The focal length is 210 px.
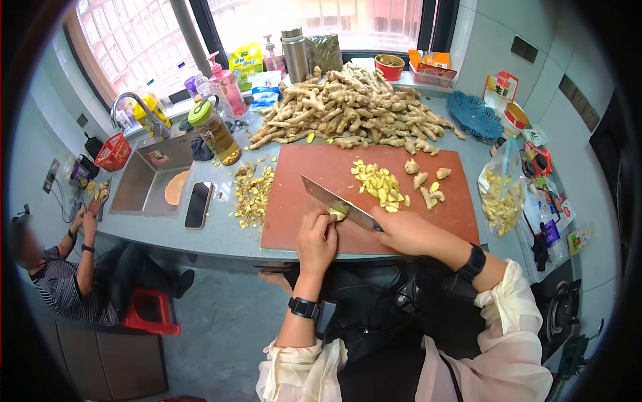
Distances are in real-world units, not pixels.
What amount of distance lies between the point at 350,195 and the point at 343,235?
9.8 centimetres

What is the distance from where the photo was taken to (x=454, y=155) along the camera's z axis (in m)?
0.506

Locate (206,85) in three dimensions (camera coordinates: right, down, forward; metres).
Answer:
(-0.420, -0.401, 0.580)

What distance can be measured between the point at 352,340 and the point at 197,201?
562 mm

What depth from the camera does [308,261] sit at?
38.5 centimetres

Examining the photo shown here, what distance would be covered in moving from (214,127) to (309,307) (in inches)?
18.84

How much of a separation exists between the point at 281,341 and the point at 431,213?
1.413 ft

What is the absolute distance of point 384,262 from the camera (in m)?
1.028

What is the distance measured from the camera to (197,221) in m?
0.495

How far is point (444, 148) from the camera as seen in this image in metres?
0.550

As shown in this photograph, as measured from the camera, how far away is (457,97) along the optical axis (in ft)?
2.031

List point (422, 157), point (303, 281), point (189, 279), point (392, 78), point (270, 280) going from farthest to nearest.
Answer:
1. point (189, 279)
2. point (270, 280)
3. point (392, 78)
4. point (422, 157)
5. point (303, 281)

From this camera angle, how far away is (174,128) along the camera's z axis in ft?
2.465

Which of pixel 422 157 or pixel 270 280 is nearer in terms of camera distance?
pixel 422 157

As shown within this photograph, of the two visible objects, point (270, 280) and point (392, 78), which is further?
point (270, 280)

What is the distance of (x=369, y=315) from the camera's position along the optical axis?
47.8 cm

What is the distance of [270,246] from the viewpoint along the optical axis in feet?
1.477

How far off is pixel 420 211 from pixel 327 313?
30.4cm

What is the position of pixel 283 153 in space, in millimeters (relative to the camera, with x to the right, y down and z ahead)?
(-107, -120, 564)

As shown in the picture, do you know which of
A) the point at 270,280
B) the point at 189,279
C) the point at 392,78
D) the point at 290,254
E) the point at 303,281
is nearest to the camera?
the point at 303,281

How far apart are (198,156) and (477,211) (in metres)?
0.879

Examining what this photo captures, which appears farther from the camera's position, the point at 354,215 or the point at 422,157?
the point at 422,157

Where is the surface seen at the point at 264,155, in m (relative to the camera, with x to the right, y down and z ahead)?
(-0.171, -0.121, 0.584)
